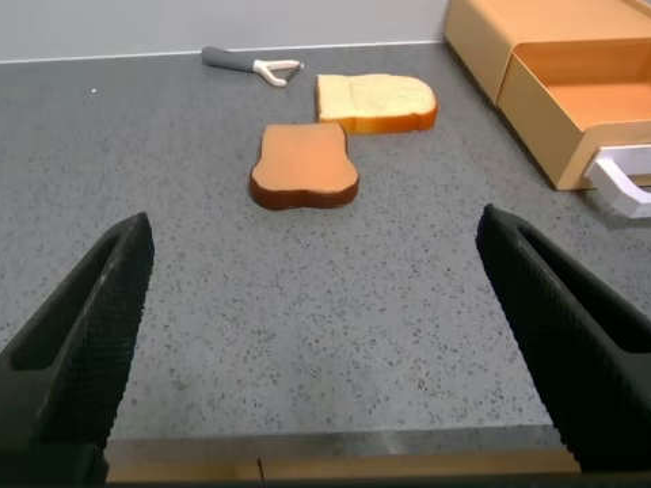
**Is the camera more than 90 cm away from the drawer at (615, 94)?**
nope

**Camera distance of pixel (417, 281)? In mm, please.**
The camera is 335 mm from pixel (417, 281).

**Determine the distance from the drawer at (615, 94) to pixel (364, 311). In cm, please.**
Roughly 42.6 cm.

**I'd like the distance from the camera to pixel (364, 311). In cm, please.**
31.3 cm.

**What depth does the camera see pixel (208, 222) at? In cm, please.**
It's roughly 36.9 cm from the lens.

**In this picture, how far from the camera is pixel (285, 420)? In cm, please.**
The camera is 25.5 cm from pixel (285, 420).

